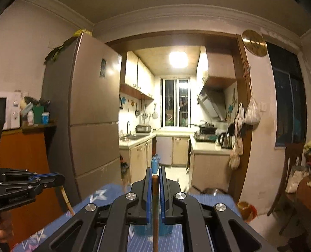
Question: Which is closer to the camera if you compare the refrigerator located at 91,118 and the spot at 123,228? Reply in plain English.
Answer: The spot at 123,228 sits closer.

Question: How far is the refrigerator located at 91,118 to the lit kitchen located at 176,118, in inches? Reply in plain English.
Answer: It's about 111.8 inches.

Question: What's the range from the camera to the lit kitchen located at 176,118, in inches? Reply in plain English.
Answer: That's 138.4 inches.

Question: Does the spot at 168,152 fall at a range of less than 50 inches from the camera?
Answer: No

